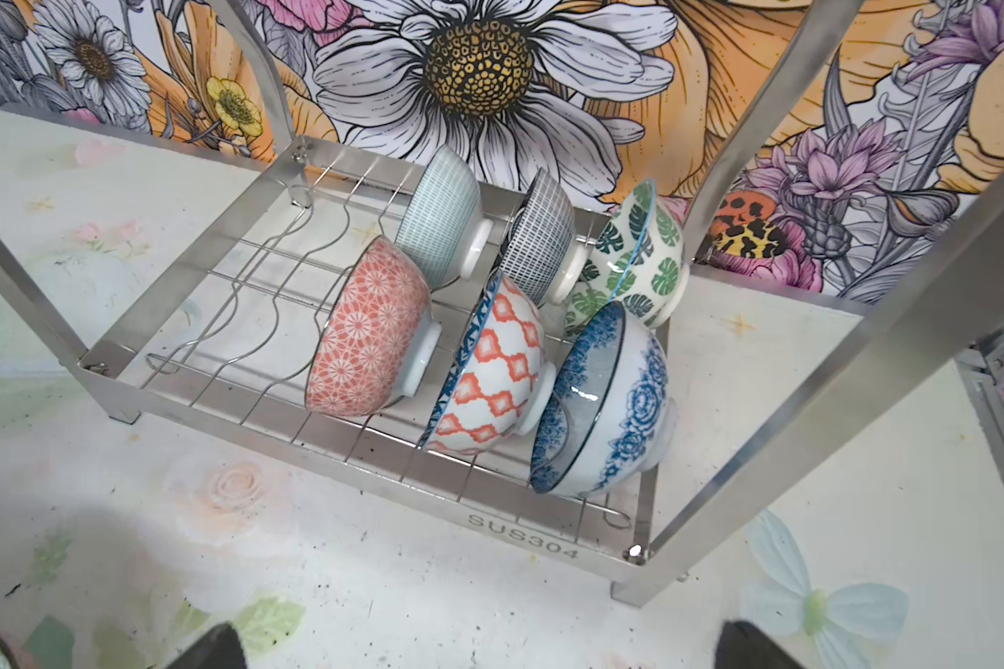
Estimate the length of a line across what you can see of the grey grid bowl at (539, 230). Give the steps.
True size ≈ 4.6 cm
Edges: (512, 223), (568, 250)
Size in pixels = √((568 − 512)² + (250 − 223)²) = 62 px
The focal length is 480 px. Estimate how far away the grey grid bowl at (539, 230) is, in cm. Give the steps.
Depth = focal length × true size ÷ size in pixels = 480 × 4.6 ÷ 62 = 35.6 cm
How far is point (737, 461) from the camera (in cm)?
18.5
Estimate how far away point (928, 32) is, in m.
0.349
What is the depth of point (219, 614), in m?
0.294
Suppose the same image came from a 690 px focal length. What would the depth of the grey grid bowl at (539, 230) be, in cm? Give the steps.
Depth = focal length × true size ÷ size in pixels = 690 × 4.6 ÷ 62 = 51.2 cm
